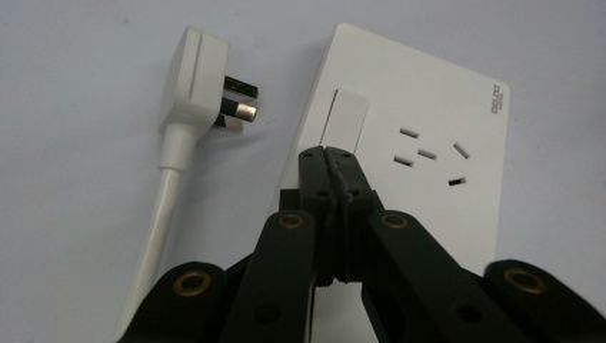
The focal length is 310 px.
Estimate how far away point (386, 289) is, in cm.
6.7
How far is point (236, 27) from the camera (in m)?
0.157
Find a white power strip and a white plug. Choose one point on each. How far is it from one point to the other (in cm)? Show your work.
White power strip: at (402, 109), depth ≈ 12.8 cm
White plug: at (196, 109), depth ≈ 10.8 cm
Gap in the image plane ≈ 7.8 cm
Depth gap = 12.8 - 10.8 = 2.0 cm
Distance = sqrt(gap in the image plane^2 + depth gap^2) = sqrt(7.8^2 + 2.0^2) = 8.1 cm
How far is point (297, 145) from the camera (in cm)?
11.4
